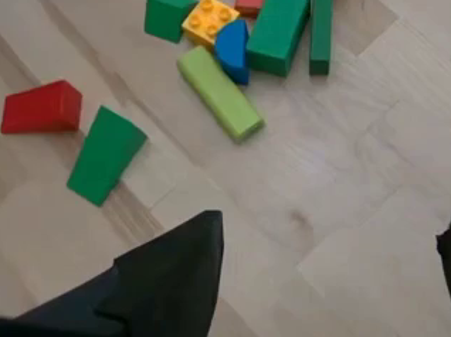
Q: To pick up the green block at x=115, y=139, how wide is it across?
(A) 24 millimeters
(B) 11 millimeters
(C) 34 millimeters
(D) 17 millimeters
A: C
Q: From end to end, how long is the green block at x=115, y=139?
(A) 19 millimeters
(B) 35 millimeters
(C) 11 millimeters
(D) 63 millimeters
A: D
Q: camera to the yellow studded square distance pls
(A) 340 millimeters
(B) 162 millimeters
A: A
